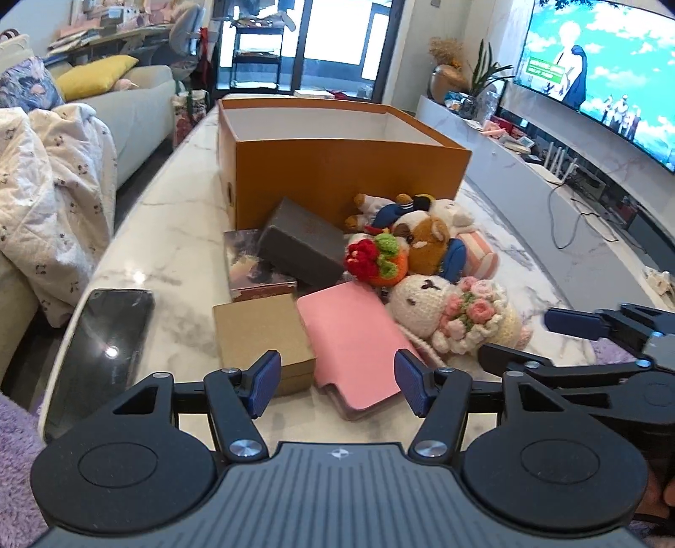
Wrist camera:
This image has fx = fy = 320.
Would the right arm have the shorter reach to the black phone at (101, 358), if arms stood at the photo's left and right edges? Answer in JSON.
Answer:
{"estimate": "no"}
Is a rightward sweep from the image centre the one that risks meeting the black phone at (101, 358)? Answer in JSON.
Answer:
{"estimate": "no"}
